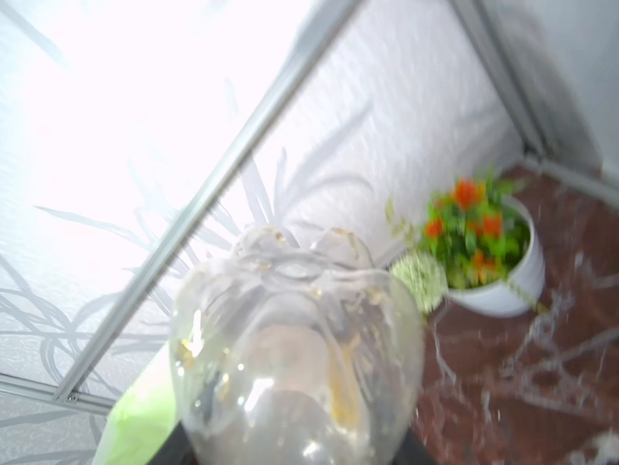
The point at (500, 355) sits 0.36m from the camera.
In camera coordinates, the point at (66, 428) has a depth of 0.67m.
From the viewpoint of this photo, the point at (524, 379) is 0.33m away.
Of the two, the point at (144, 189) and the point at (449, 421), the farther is the point at (144, 189).
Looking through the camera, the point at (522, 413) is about 0.32m away.
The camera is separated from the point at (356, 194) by 0.52m.
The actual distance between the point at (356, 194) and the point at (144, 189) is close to 0.39m.
